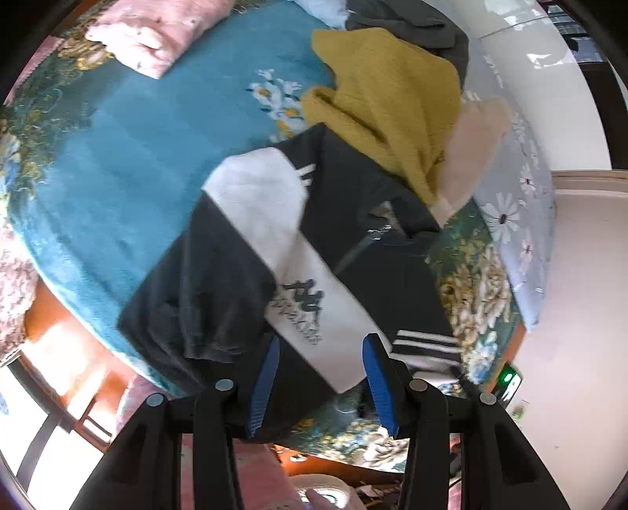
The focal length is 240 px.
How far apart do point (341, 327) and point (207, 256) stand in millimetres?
240

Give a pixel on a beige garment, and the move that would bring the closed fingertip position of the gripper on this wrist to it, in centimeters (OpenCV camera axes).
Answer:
(475, 144), offset (34.1, -30.4, 25.3)

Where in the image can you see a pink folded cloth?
(156,35)

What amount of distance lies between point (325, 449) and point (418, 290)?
40.8 cm

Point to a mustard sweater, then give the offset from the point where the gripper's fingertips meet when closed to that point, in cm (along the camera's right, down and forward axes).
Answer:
(392, 102), offset (11.2, -28.3, 15.0)

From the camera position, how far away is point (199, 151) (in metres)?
0.306

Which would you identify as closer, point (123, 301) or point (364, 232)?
point (123, 301)

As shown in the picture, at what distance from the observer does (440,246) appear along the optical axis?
1.747 feet

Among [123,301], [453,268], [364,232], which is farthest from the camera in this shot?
[453,268]

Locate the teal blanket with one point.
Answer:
[117,165]

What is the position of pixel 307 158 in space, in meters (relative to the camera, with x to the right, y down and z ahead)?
(-0.015, -0.170, 0.339)

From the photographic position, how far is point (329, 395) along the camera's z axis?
1.281 feet

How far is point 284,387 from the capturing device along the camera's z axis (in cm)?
35.8

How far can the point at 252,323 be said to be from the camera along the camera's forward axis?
1.112 ft

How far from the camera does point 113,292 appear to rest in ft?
0.872

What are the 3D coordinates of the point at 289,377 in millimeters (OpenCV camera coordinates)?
(-44, 173, 362)

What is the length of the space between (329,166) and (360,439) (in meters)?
0.585

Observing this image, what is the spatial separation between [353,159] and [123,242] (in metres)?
0.376

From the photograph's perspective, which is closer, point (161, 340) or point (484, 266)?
point (161, 340)

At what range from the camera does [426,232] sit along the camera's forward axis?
389 mm

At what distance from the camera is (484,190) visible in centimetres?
54.2
